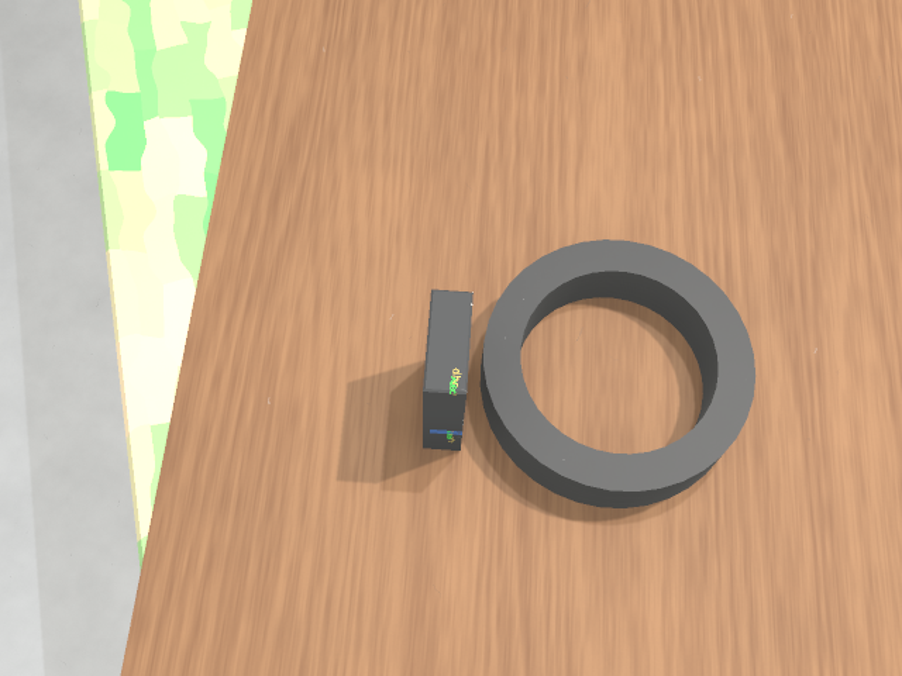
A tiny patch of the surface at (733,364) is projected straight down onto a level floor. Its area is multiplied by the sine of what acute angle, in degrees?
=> 90°
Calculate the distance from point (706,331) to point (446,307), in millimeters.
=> 112 mm
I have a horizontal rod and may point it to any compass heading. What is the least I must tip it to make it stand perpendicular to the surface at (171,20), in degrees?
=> 90°
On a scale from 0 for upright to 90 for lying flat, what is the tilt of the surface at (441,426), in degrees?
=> 0°
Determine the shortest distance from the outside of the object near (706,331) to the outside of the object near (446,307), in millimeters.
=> 6 mm
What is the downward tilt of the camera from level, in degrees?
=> 66°
